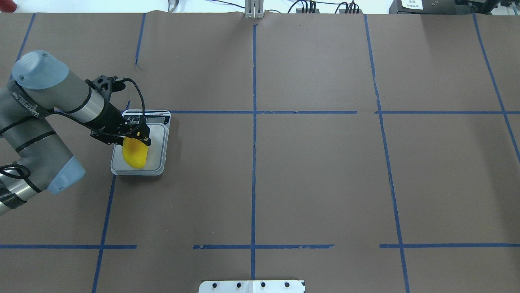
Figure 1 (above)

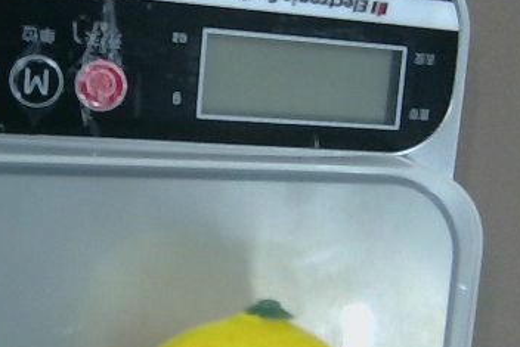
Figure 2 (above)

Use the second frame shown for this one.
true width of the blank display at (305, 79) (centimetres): 2
